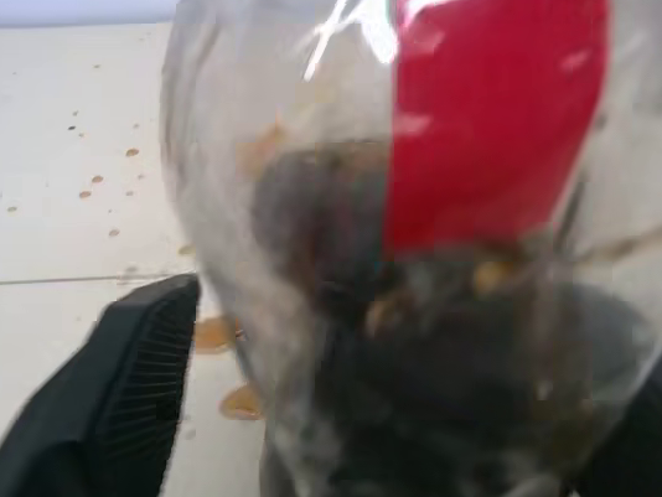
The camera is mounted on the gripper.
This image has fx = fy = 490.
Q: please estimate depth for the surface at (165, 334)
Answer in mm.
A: approximately 77 millimetres
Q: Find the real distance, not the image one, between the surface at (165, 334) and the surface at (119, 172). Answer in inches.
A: approximately 7.9 inches
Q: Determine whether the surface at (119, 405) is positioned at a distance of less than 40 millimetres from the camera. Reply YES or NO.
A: NO
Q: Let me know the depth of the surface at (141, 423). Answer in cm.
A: approximately 6.8 centimetres
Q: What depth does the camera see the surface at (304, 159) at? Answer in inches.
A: approximately 6.1 inches
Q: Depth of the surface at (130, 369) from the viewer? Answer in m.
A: approximately 0.066 metres
